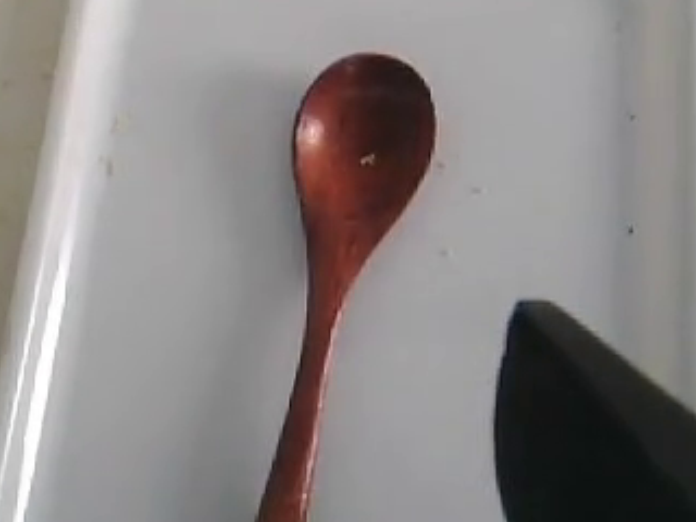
The side offset from the fingertips to the white tray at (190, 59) works out to 1.7 centimetres left.
Horizontally, the wooden spoon is offset from the gripper to the right.
The approach-axis offset between the TCP and the white tray is 22.5 centimetres.
Along the tool axis, the wooden spoon sits beyond the tool tip by 18.6 centimetres.
